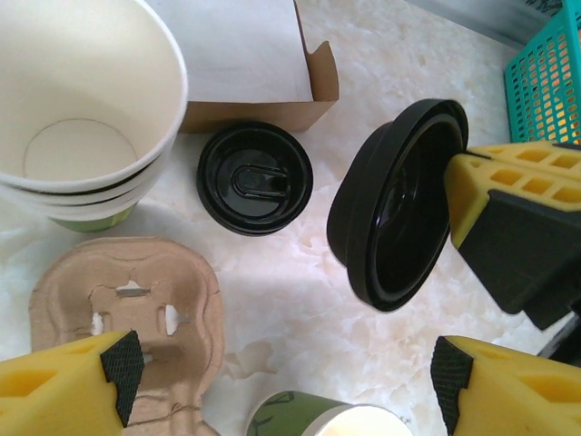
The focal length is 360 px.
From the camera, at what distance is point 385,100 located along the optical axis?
40.5 centimetres

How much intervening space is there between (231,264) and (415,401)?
0.220m

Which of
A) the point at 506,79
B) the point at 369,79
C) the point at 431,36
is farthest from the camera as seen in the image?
the point at 506,79

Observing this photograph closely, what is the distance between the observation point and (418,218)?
0.611ft

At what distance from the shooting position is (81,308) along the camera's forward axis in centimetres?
22.8

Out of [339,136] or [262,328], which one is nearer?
[262,328]

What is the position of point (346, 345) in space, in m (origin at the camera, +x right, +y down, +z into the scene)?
(0.055, 0.112, 0.320)

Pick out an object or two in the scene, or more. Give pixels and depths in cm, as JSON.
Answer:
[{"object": "cardboard carrier", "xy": [127, 309], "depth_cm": 25.2}, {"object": "table", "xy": [304, 313], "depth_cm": 31.0}]

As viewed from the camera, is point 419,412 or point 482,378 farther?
point 419,412

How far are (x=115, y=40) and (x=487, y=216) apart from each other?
0.172 metres

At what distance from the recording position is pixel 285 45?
0.321 metres

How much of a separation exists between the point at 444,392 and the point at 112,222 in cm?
21.8

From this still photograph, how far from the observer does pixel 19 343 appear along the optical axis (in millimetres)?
225

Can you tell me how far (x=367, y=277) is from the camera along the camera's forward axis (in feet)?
0.432

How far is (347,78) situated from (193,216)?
230mm

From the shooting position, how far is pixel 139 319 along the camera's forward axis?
0.254 metres

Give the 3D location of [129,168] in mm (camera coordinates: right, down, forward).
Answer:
(-56, -19, 128)

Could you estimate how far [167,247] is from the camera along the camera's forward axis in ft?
0.763
